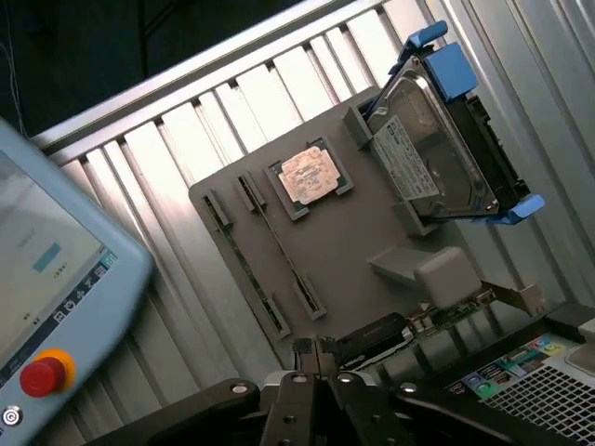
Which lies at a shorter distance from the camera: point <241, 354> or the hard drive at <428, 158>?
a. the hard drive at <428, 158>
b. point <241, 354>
a
